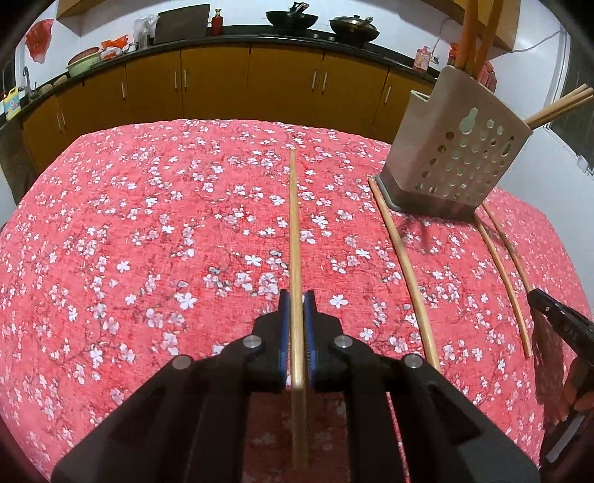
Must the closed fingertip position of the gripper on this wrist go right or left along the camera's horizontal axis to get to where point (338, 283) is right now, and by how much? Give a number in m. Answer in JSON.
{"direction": "right", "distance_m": 0.028}

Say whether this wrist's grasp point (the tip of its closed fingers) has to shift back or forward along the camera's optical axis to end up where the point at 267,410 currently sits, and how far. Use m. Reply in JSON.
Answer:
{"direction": "back", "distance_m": 0.040}

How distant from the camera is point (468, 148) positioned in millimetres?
142

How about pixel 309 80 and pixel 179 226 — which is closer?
pixel 179 226

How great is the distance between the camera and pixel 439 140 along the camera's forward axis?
5.60 inches

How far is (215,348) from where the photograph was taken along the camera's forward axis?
0.349 ft

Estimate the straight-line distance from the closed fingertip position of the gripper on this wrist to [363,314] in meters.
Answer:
0.043

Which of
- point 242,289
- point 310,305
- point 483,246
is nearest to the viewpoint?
point 310,305

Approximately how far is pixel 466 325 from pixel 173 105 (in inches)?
58.70

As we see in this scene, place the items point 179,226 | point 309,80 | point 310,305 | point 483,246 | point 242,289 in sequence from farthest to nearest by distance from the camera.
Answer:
point 309,80, point 483,246, point 179,226, point 242,289, point 310,305

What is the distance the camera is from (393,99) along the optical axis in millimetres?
1079

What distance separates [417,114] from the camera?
0.149 metres

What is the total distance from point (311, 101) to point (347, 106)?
0.213 m

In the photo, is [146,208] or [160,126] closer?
[146,208]

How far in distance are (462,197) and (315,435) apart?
0.245 m

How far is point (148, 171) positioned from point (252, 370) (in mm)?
217

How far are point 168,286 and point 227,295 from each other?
39mm

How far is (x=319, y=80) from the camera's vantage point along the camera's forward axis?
1001 mm

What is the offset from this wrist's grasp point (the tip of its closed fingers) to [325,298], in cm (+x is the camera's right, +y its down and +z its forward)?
(1.8, -0.1, 0.6)

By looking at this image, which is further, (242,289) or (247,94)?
(247,94)

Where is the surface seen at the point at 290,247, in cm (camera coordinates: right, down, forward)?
(-0.4, 0.3, 15.1)

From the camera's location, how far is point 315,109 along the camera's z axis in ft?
3.748

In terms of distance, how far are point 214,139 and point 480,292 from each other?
0.323 m

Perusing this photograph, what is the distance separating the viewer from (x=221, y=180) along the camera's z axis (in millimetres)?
193

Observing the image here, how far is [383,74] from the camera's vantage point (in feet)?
3.143

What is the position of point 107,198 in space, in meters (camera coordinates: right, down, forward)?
(-0.180, -0.042, 0.160)

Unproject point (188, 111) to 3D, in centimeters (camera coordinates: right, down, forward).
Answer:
(-62.4, -76.2, 106.2)
